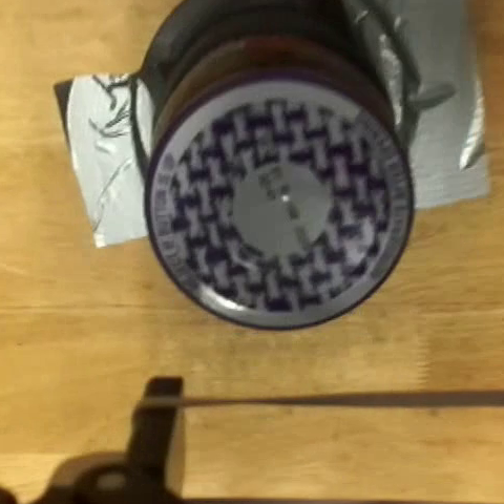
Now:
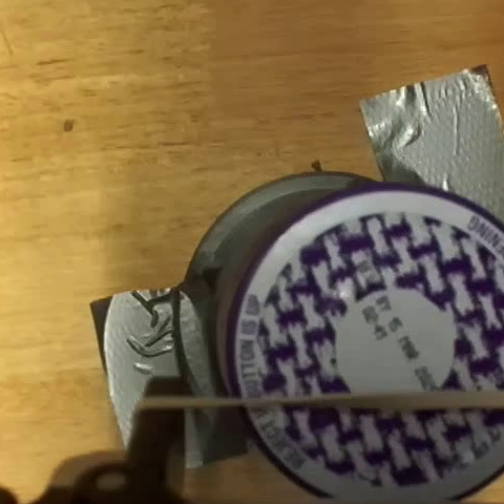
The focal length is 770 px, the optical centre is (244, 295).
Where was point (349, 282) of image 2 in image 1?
[250, 153]
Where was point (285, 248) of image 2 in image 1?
[200, 119]
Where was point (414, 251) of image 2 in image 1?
[307, 134]
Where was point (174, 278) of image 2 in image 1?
[132, 65]
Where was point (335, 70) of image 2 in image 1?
out of view
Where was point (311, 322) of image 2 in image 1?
[215, 181]
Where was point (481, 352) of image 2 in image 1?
[349, 220]
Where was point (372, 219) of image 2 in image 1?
[276, 103]
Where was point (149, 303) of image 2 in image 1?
[108, 88]
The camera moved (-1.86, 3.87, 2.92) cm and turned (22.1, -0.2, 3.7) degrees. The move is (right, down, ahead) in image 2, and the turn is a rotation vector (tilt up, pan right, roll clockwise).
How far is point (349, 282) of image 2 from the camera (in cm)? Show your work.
In image 1: (250, 153)
Lens distortion: small
With the camera's turn undone = (250, 153) rotated by (-22.1, 0.2, -3.7) degrees = (253, 453)
Shift in y = 453 − 282 = 171 px
Pixels from centre = 453 − 295 = 158 px
Depth = (focal length × move down − pixels from centre × move ahead) / shift = (770 × 3.87 − 158 × 2.92) / 171 = (2979.9 − 461.36) / 171 = 2518.54 / 171 = 14.7 cm
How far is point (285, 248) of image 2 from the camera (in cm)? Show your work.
In image 1: (200, 119)
Lens distortion: small
With the camera's turn undone = (200, 119) rotated by (-22.1, 0.2, -3.7) degrees = (202, 423)
Shift in y = 423 − 248 = 175 px
Pixels from centre = 423 − 295 = 128 px
Depth = (focal length × move down − pixels from centre × move ahead) / shift = (770 × 3.87 − 128 × 2.92) / 175 = (2979.9 − 373.76) / 175 = 2606.14 / 175 = 14.9 cm
